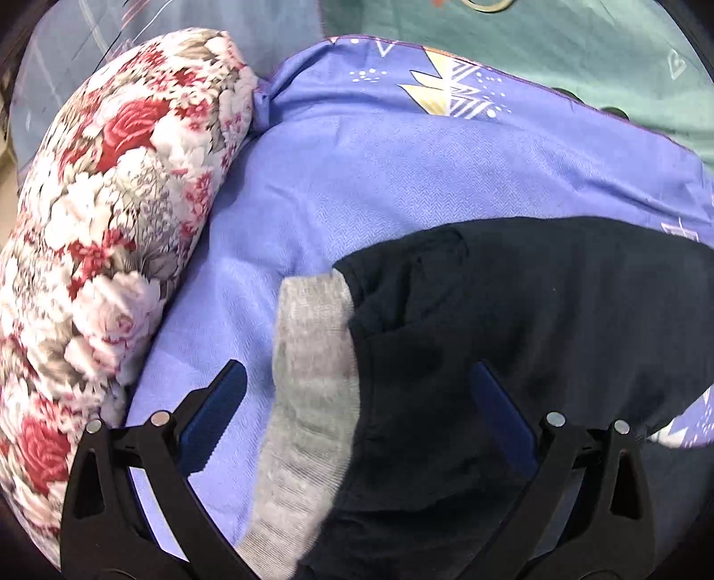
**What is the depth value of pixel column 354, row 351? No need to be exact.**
Approx. 13 cm.

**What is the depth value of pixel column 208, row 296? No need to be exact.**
Approx. 21 cm.

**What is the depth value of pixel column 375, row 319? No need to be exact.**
Approx. 13 cm.

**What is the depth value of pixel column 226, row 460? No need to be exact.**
Approx. 14 cm.

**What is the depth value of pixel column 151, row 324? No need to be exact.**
Approx. 19 cm.

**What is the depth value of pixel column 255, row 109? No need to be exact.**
Approx. 25 cm.

